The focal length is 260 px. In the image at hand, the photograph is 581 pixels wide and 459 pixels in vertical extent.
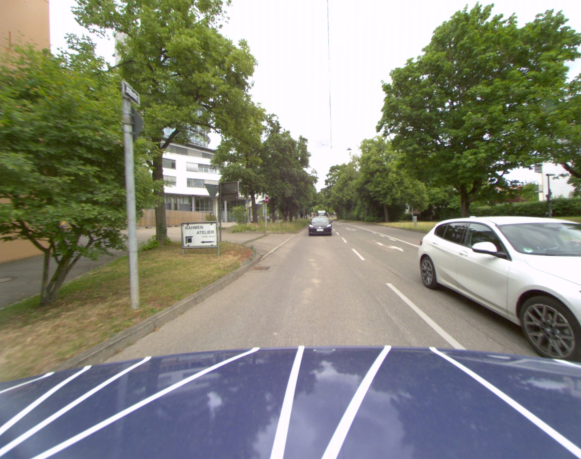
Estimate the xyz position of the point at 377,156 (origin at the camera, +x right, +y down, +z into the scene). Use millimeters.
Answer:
(12177, -10097, 34678)

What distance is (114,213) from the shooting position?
14.3ft

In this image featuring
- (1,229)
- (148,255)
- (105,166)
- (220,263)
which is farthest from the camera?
(148,255)

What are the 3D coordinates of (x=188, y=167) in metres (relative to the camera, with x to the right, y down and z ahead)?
(-22.15, -13.56, 56.35)

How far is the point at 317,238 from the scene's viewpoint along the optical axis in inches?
744

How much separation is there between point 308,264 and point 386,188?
95.0 feet

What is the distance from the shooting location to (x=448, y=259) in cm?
420

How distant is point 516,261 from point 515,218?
124ft

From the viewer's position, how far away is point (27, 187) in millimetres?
3366

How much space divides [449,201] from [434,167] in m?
25.2

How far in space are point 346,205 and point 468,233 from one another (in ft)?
196

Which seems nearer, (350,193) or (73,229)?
(73,229)

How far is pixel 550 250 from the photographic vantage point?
362 cm

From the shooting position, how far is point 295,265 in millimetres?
8804

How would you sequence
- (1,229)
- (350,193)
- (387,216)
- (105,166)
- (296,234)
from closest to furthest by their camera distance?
1. (1,229)
2. (105,166)
3. (296,234)
4. (387,216)
5. (350,193)

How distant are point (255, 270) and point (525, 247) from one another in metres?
6.46

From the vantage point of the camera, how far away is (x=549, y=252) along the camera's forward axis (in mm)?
3615

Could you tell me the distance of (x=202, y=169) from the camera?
192 feet

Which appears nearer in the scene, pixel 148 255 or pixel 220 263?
pixel 220 263

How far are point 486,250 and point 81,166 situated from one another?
5905 mm

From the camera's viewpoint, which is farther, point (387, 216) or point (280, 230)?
point (387, 216)

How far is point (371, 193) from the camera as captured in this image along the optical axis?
3553 cm

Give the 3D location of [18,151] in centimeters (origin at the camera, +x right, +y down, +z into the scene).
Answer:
(-352, -101, 346)
